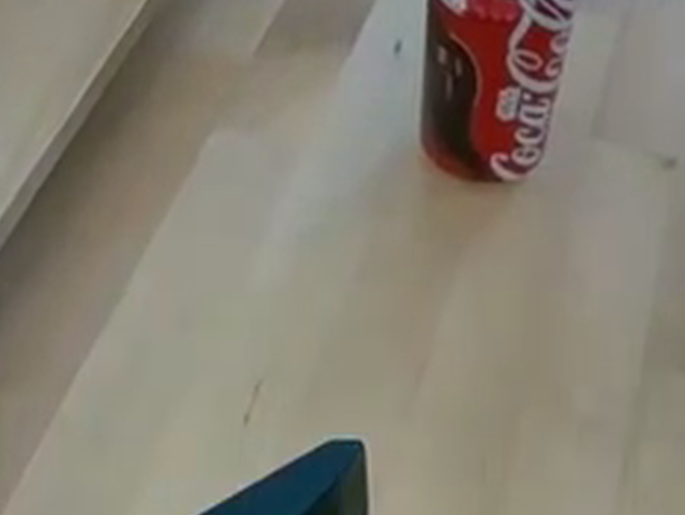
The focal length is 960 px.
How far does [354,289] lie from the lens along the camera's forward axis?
45.2 cm

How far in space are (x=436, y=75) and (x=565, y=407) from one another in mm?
162

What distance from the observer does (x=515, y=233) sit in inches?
18.45

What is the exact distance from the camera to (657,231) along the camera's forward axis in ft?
1.535

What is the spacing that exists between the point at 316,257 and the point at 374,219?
0.118ft

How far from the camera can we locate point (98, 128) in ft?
1.678

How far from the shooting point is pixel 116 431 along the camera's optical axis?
416 millimetres

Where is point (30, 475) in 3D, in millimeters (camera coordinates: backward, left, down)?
(-406, 121, 88)

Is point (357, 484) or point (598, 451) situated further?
point (598, 451)

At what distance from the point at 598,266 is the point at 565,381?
0.067 meters

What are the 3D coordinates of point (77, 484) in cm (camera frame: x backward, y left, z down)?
(-40.3, 10.3, 9.1)

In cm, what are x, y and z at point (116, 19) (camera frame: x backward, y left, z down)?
(-49.3, 10.4, -11.3)

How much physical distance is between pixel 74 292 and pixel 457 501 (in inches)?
7.70

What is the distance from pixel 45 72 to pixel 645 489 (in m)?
0.329

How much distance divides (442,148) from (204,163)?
11.8 cm

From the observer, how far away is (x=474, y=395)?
418 millimetres

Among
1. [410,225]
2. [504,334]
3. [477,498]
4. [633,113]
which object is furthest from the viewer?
[633,113]

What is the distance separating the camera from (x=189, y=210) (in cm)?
48.1

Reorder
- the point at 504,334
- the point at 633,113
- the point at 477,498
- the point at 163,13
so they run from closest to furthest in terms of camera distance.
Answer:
the point at 477,498
the point at 504,334
the point at 633,113
the point at 163,13

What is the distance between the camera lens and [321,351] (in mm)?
433

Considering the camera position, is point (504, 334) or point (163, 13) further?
point (163, 13)

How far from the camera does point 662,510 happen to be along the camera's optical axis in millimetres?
383

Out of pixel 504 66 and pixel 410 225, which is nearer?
pixel 504 66
